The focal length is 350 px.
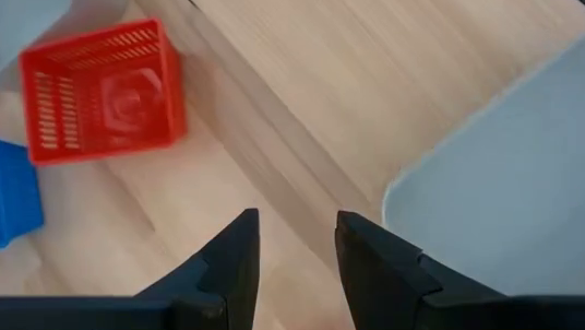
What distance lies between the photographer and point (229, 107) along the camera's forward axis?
34.6 centimetres

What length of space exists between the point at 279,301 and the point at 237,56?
24.2cm

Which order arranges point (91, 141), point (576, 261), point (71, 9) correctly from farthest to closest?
point (91, 141) > point (71, 9) > point (576, 261)

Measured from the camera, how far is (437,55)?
11.24 inches

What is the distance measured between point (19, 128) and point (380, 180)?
40.4 cm

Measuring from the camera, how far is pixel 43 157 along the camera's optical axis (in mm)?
317

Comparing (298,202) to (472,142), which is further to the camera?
(298,202)

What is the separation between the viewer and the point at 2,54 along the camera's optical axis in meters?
0.384

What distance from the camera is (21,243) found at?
0.387 m

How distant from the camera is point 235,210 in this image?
34.6 centimetres

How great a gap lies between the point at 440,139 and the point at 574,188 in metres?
0.097

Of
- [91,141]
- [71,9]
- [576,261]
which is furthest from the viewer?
[91,141]

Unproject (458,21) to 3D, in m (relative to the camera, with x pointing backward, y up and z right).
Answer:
(-0.283, 0.112, 0.130)

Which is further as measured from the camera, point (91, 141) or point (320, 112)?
point (91, 141)

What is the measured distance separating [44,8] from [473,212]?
47.8 centimetres

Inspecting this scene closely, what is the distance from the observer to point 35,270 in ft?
1.260

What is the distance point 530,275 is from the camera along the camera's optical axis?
0.896 ft

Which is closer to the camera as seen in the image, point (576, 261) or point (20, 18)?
point (576, 261)

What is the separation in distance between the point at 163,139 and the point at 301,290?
202mm

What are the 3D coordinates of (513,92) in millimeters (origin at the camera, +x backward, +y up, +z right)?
(-275, 54, 165)

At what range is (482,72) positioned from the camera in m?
0.280

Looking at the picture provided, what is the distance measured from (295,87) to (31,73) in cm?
24.8

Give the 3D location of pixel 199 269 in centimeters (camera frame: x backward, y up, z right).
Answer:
(-6.6, -2.0, -1.8)
